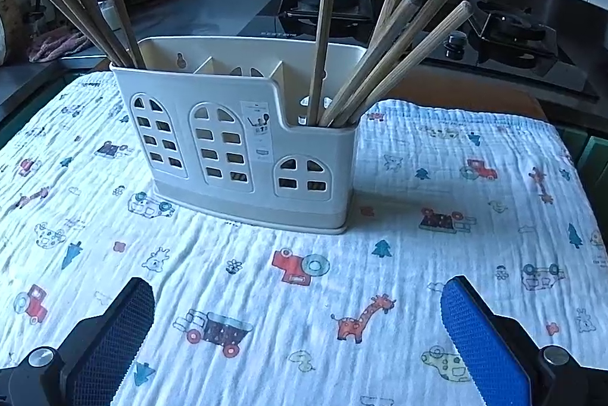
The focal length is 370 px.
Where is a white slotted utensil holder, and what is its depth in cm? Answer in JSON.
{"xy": [214, 108], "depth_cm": 24.4}
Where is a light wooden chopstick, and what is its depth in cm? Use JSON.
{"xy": [462, 11], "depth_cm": 13.3}
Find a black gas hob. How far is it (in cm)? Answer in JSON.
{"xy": [502, 41], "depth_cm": 66.5}
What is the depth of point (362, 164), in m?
0.372
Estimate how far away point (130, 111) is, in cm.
27.9
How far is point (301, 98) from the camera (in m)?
0.291
